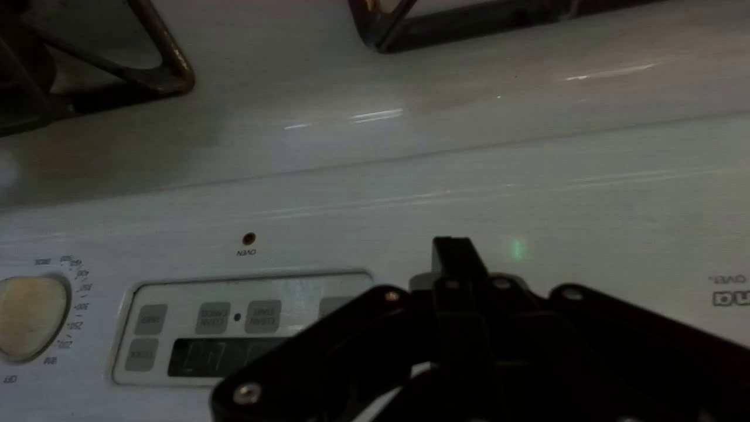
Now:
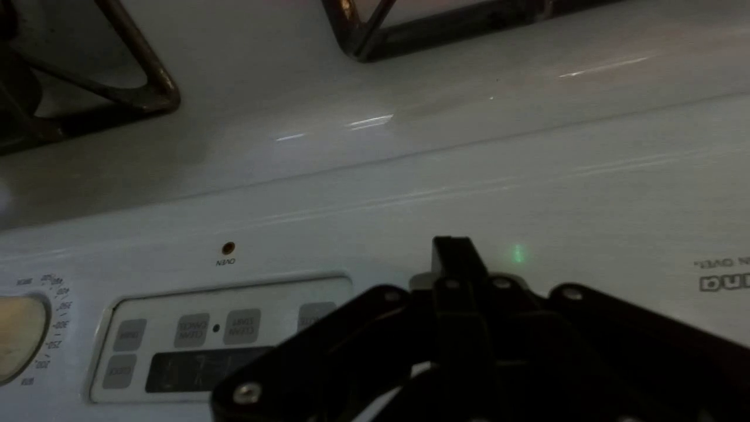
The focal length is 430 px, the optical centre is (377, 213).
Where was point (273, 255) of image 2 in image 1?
[294, 248]
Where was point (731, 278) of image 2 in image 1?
[743, 294]
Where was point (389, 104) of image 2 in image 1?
[407, 97]
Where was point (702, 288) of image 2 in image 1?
[714, 302]
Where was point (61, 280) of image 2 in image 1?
[80, 262]
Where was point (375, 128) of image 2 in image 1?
[391, 119]
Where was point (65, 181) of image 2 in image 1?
[75, 158]
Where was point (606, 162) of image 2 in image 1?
[627, 172]
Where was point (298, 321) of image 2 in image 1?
[318, 314]
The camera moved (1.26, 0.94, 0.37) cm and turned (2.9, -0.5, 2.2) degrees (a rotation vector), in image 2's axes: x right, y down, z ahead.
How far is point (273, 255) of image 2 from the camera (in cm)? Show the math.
Same point in image 1: (294, 248)
Lens distortion: small
Without the rotation = (294, 248) rotated by (-2.9, 0.5, -2.2) degrees = (299, 273)
Shift in x = 299 - 273 = 26 px
Pixels from centre = 299 - 377 = -78 px
Depth = (focal length * move right - pixels from centre * move ahead) / shift = (430 * 1.26 - (-78) * 0.37) / 26 = (541.8 - (-28.86)) / 26 = 570.66 / 26 = 21.9 cm
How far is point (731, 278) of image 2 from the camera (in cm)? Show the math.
Same point in image 1: (743, 294)
Lens distortion: small
Without the rotation = (743, 294) rotated by (-2.9, 0.5, -2.2) degrees = (757, 303)
Shift in x = 757 - 731 = 26 px
Pixels from centre = 757 - 377 = 380 px
Depth = (focal length * move right - pixels from centre * move ahead) / shift = (430 * 1.26 - 380 * 0.37) / 26 = (541.8 - 140.6) / 26 = 401.2 / 26 = 15.4 cm
